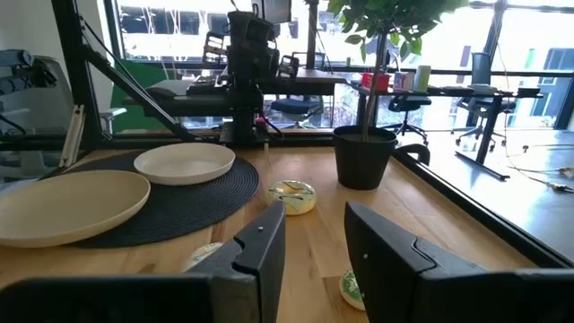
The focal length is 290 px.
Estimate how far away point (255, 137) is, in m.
0.761
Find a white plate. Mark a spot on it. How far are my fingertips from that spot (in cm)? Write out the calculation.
Where the fingertips would meet: at (319, 212), depth ~ 10.9 cm
White plate: at (180, 164), depth ~ 61.7 cm
Ahead = object depth - fingertip depth = 61.7 - 10.9 = 50.8 cm
Right of the fingertips ~ -24.5 cm
Down from the fingertips ~ -1.5 cm
Distance = sqrt(ahead**2 + right**2 + down**2) = sqrt(50.8**2 + (-24.5)**2 + (-1.5)**2) = 56.4 cm
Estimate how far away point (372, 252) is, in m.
0.079
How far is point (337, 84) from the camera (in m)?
1.100
